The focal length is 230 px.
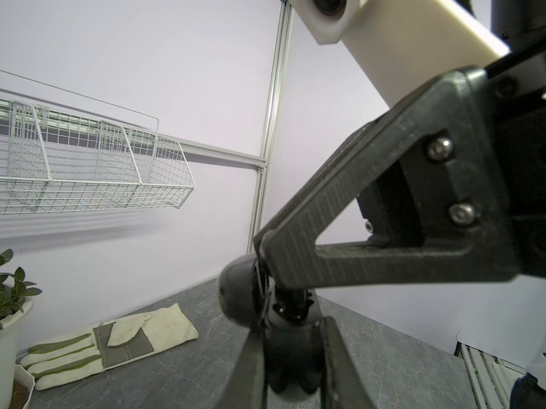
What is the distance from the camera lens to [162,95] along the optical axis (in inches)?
21.60

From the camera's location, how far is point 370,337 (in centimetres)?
58.6

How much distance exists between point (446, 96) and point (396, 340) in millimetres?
689

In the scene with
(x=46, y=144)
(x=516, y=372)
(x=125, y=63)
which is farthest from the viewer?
(x=516, y=372)

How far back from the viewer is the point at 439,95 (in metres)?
0.07

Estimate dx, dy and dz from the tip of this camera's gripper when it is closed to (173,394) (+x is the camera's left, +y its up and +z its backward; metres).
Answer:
(0.165, -0.237, -0.290)

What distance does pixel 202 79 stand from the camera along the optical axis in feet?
2.06

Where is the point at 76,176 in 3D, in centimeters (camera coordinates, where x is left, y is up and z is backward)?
(36.1, 4.9, -45.1)

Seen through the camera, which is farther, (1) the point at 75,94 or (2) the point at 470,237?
(1) the point at 75,94

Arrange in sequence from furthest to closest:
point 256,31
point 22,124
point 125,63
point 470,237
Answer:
1. point 256,31
2. point 125,63
3. point 22,124
4. point 470,237

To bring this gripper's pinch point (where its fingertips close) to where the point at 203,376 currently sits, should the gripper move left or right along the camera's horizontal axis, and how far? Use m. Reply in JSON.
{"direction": "left", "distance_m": 0.128}

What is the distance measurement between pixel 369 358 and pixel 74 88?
30.36 inches

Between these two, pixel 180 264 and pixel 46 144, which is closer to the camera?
pixel 46 144

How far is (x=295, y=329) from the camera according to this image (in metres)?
0.07

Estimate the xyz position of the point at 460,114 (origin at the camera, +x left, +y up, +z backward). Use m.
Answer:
(-0.056, 0.025, -0.065)

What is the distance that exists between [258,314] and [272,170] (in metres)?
0.86

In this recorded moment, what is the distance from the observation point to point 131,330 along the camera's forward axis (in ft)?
1.61

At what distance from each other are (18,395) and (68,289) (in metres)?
0.17

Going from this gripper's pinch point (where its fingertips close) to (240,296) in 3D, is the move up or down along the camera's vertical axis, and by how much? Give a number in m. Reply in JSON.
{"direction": "up", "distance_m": 0.021}

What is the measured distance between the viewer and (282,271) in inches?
2.74

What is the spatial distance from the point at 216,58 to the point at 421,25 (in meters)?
0.69

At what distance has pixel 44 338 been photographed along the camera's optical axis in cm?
46.3

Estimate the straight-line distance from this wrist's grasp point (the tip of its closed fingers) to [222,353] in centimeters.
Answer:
46.1

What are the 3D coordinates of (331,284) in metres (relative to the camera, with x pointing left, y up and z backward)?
(-0.018, -0.023, -0.070)

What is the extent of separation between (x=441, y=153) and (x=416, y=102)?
1.7 cm

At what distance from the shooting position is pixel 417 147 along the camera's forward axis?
74mm

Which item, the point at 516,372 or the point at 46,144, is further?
the point at 516,372
